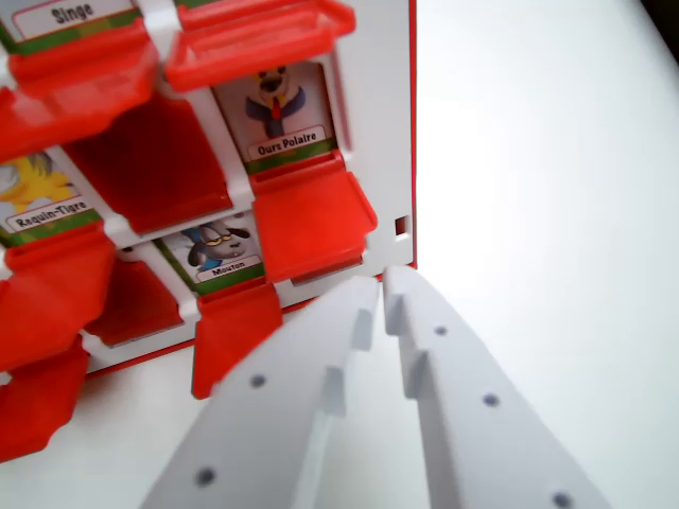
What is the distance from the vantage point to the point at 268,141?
95 mm

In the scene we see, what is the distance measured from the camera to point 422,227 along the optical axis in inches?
5.81

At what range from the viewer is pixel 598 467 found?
0.14 metres

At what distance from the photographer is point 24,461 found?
0.13m

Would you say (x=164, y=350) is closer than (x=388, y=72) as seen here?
No

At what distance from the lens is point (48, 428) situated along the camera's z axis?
9.9cm

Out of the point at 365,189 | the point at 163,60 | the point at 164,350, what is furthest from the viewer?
the point at 164,350

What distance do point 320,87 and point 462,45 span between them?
95 millimetres

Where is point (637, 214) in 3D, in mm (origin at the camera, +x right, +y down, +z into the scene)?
(121, -12, 152)

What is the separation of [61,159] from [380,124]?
72 mm

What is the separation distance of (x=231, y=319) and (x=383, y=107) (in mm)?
78

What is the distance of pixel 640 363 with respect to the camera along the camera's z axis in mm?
148

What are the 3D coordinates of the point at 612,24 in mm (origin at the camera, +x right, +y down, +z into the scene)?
(116, -95, 157)

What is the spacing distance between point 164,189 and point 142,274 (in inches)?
1.23

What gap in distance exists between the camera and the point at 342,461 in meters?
0.14

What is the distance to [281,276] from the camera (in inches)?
2.98

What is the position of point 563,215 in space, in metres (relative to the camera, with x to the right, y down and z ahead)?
(0.090, -0.011, 0.151)

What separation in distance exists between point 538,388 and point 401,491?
0.07 meters

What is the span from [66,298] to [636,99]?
212 mm

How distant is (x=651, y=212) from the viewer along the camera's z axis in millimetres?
153

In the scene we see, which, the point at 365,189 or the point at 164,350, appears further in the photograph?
the point at 164,350

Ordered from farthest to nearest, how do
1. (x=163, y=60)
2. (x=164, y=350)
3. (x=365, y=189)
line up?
(x=164, y=350)
(x=365, y=189)
(x=163, y=60)

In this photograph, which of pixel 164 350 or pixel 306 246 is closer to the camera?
pixel 306 246
